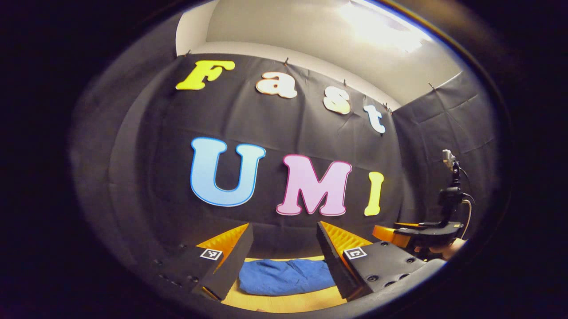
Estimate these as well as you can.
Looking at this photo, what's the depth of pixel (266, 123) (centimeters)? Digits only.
51.9
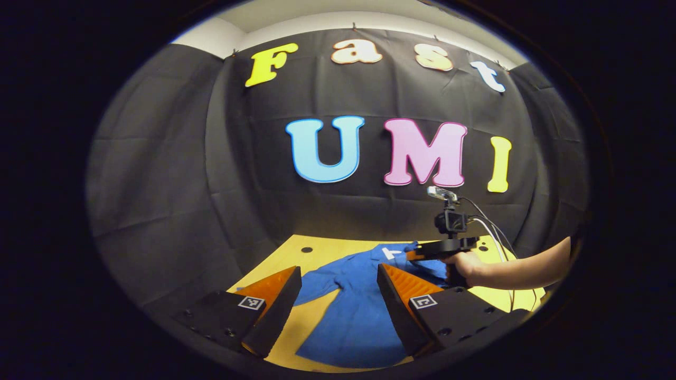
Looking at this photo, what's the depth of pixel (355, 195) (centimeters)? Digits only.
67.6
